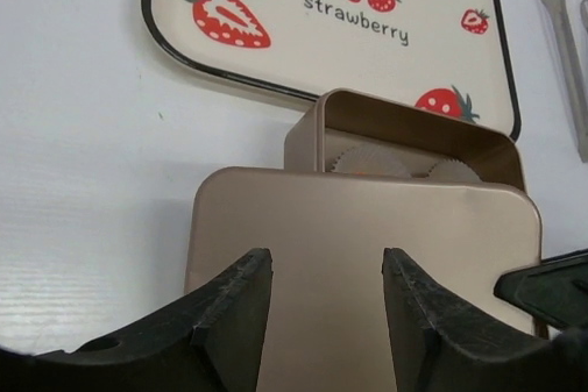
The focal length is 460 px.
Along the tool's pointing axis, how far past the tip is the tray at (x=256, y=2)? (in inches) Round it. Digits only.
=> 10
